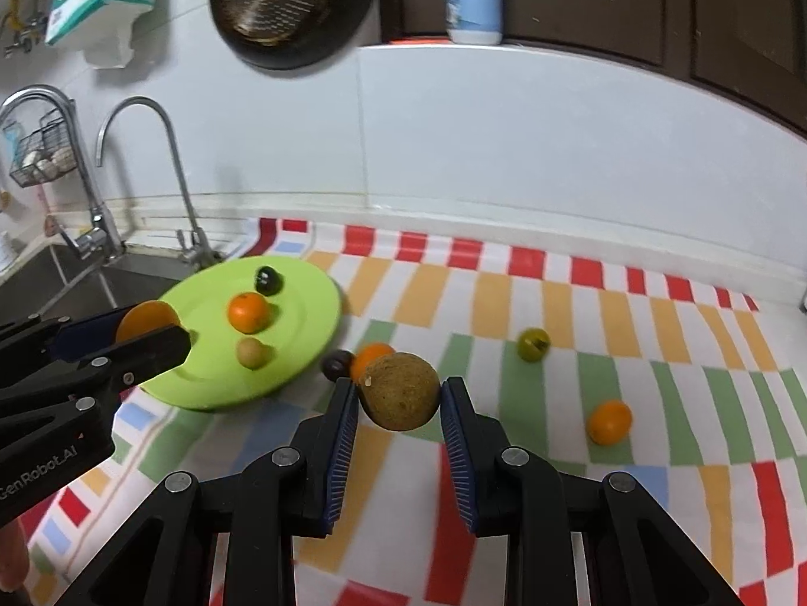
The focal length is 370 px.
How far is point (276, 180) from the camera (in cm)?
47.1
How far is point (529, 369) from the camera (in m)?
0.288
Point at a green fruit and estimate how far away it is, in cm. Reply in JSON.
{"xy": [533, 341], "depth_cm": 28.4}
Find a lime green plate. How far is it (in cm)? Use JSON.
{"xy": [211, 378], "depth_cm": 27.7}
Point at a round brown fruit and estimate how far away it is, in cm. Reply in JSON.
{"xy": [398, 383], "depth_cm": 11.3}
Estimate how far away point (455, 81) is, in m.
0.341
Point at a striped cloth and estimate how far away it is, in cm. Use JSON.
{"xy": [631, 320], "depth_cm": 32.7}
